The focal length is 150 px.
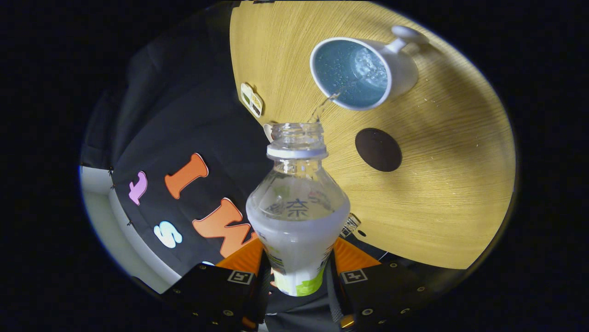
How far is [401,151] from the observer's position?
0.235 metres

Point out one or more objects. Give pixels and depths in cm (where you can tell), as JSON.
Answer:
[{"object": "dark round coaster", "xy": [378, 149], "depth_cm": 27.7}, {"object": "white mug", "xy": [364, 74], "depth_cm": 16.6}, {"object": "uncapped plastic bottle", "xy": [296, 216], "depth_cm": 7.5}, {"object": "wooden table", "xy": [451, 185]}]

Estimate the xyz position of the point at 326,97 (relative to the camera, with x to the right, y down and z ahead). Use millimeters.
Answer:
(58, -178, 278)

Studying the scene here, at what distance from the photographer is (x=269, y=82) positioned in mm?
355

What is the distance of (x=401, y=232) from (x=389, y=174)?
0.312 metres

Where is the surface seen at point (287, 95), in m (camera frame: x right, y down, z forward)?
(-0.030, -0.235, 0.356)

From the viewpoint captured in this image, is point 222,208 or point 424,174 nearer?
point 424,174

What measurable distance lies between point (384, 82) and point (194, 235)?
38.92 inches

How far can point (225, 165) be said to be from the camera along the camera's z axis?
684 millimetres

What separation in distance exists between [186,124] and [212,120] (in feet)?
0.590

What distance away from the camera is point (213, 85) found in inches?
27.14

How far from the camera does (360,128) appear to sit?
0.903 feet

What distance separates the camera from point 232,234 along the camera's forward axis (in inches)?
25.72

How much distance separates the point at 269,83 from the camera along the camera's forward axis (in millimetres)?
357

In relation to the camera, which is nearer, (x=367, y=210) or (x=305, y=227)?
(x=305, y=227)

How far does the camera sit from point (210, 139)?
2.227 feet

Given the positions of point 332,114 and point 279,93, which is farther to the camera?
point 279,93

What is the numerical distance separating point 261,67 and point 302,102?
0.581 ft
